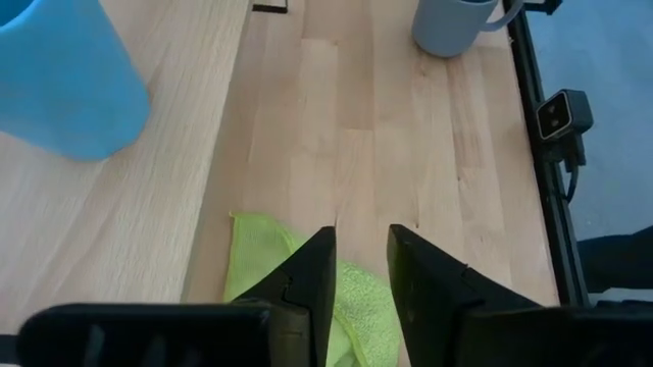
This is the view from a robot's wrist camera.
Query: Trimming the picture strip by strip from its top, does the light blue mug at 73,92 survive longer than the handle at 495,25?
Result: Yes.
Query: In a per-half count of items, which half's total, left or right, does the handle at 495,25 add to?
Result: Right.
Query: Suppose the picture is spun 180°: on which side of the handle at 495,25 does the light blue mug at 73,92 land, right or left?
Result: Right.
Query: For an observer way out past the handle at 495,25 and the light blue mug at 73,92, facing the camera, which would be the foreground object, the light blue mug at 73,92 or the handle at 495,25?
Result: The handle.
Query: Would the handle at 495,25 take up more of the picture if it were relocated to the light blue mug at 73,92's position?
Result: Yes.
